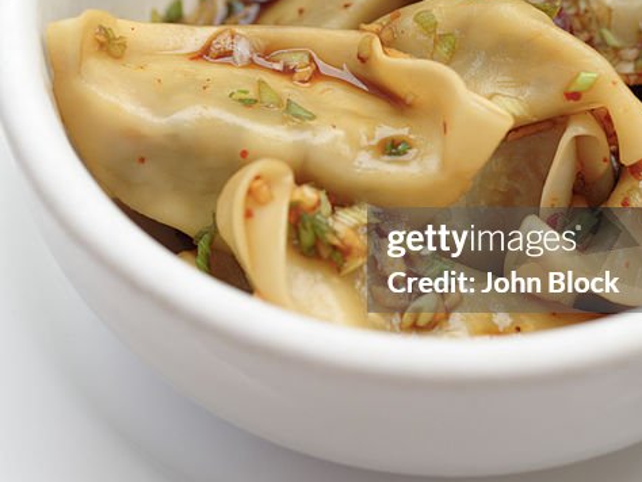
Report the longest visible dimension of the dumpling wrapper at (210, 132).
0.070 meters
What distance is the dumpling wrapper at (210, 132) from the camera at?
0.378 meters
